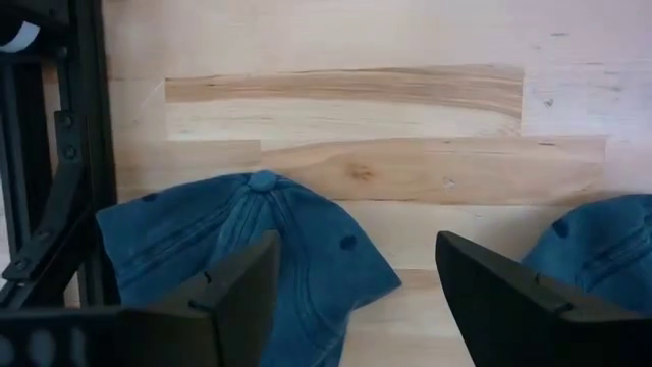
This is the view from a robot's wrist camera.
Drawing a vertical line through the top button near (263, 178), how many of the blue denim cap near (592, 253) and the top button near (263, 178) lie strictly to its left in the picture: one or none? none
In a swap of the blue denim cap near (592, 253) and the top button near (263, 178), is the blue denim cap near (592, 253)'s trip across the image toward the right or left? left
